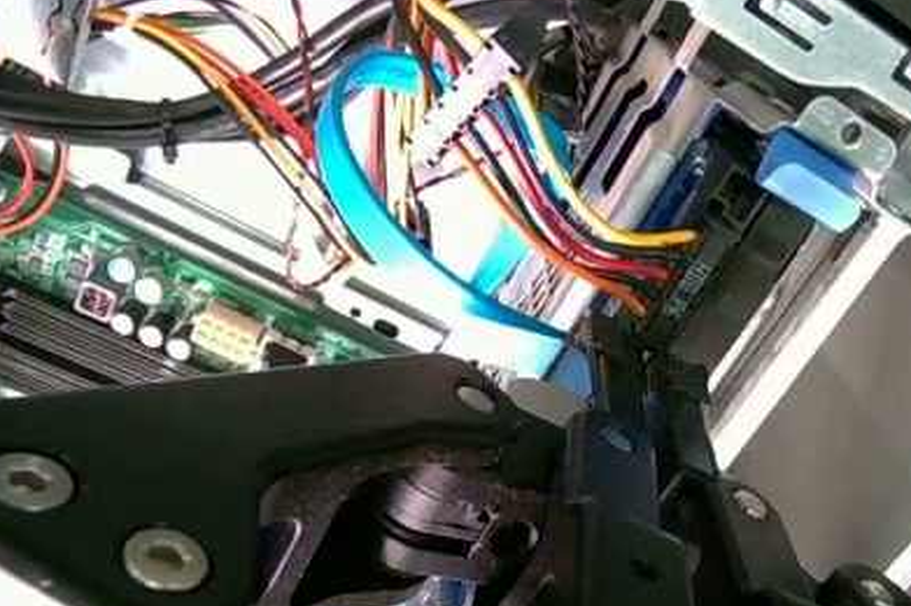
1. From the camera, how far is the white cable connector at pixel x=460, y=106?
0.137 meters
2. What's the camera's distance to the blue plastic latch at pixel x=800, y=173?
0.147 meters
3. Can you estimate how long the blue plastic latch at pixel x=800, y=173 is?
0.018 meters
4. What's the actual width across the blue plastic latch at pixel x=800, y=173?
0.010 meters
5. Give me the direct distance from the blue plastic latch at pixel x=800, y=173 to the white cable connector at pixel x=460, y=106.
0.054 meters
